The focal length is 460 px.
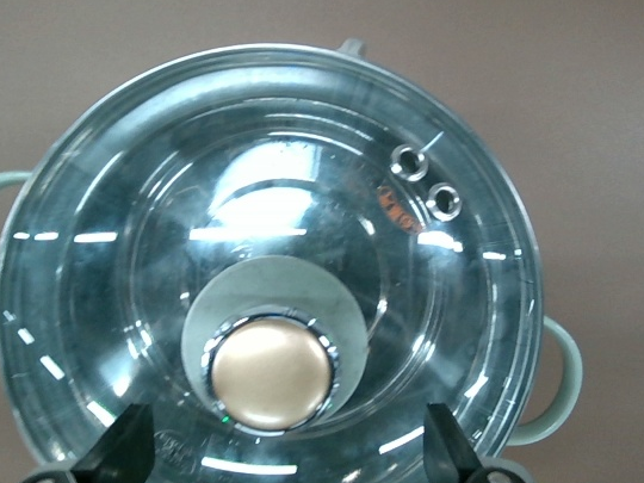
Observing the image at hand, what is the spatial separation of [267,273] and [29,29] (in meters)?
0.279

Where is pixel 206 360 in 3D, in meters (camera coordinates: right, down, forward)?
(-0.037, 0.038, 0.147)

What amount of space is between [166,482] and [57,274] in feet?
0.384

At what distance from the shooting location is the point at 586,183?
34.4cm

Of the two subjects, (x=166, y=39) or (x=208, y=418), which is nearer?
(x=208, y=418)

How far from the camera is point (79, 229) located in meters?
0.211

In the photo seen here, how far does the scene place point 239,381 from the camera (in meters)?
0.145

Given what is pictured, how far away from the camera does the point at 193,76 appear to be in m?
0.193

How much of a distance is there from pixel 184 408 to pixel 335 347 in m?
0.144

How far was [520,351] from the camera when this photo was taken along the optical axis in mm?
213

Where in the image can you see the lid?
[292, 187]

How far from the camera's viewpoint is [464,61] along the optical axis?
32.9cm

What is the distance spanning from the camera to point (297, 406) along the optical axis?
0.146 m

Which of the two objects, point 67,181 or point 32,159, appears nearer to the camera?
point 67,181

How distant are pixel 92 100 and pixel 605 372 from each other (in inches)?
17.10

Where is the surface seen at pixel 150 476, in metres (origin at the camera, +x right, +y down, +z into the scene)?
(-0.086, 0.118, 0.231)

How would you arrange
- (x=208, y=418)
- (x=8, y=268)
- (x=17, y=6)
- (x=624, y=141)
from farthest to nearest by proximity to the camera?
(x=624, y=141) > (x=17, y=6) > (x=208, y=418) > (x=8, y=268)

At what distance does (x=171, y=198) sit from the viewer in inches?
9.24
